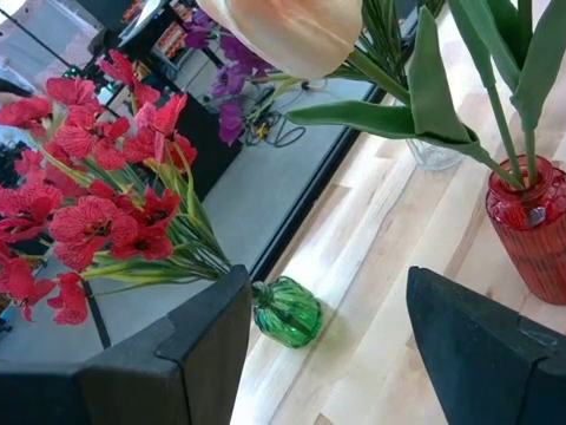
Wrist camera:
From the camera, which is not to the right of the other, the green vase @ (x=285, y=305) or the red vase @ (x=537, y=214)? the green vase
Moving at the same steady speed straight from the camera, which could the gripper reach last, the green vase @ (x=285, y=305) or the red vase @ (x=537, y=214)? the green vase
If the green vase @ (x=285, y=305) and the red vase @ (x=537, y=214) were towed in a line straight toward the camera, would the green vase @ (x=285, y=305) be in front? no
Poking the green vase @ (x=285, y=305) so it drifts away from the red vase @ (x=537, y=214): left or right side, as the camera sees it? right
